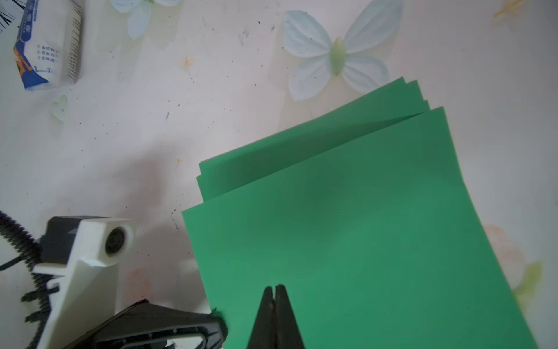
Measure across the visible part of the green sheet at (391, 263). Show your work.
Real size ≈ 20.2 cm
Opposite edges: (228, 329), (482, 228)
Size in the image = √((482 - 228)² + (329 - 228)²) = 273 px
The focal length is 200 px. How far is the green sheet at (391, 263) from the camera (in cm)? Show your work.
Distance = focal length × real size / size in the image = 200 × 20.2 / 273 = 14.8 cm
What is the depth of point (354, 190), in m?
0.149
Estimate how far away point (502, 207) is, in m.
0.148
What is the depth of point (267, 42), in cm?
20.0
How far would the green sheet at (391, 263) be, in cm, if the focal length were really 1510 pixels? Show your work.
Distance = focal length × real size / size in the image = 1510 × 20.2 / 273 = 111.7 cm
